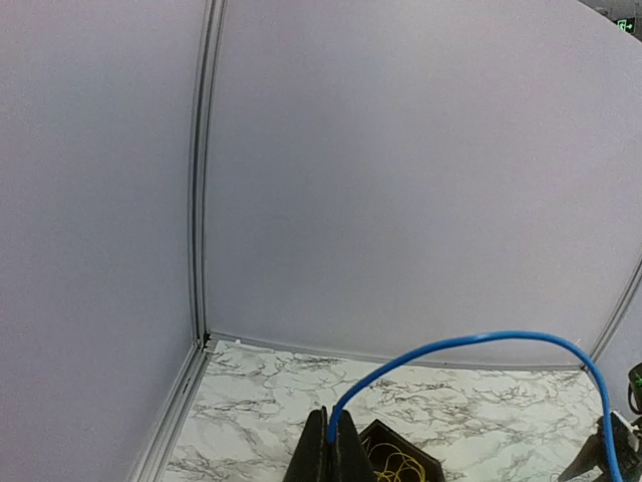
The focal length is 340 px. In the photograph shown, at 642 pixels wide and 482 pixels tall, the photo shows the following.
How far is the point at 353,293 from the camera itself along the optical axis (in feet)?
2.462

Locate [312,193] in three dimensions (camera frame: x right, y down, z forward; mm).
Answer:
(-29, -107, 659)

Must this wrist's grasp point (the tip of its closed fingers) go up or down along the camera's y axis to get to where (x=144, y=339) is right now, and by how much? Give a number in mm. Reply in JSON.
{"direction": "down", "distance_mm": 105}

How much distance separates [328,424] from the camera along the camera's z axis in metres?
0.082

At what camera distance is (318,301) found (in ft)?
2.500

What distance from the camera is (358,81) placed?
567 millimetres

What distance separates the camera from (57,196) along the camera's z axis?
0.264 metres

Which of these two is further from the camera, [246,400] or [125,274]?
[246,400]

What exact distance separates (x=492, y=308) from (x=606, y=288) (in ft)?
1.297

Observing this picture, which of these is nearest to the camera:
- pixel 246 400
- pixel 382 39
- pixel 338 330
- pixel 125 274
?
pixel 125 274

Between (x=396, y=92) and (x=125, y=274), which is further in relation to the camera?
(x=396, y=92)

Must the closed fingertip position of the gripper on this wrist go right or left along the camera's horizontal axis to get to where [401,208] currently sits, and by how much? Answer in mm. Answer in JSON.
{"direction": "right", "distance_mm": 149}

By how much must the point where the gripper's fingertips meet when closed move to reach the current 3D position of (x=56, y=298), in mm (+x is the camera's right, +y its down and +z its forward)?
(-290, 1, 187)

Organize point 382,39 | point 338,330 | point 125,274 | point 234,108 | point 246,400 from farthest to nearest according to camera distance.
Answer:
point 338,330 > point 246,400 > point 234,108 > point 382,39 > point 125,274

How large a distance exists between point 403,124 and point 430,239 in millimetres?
247

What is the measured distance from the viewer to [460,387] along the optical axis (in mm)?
743

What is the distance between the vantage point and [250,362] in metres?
0.733

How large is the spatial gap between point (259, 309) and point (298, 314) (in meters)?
0.093

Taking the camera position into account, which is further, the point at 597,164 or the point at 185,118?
the point at 597,164

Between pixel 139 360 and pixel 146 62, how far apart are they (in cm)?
46.6

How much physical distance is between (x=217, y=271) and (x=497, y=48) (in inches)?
29.81

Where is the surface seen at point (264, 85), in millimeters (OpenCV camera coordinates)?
(-117, -300, 574)

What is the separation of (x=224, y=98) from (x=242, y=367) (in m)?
0.566

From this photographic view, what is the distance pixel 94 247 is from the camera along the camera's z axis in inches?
13.67

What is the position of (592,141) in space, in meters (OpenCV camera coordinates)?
(0.603, -0.243, 0.582)

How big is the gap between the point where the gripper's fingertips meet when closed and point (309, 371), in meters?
0.686

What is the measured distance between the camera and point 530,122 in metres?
0.579
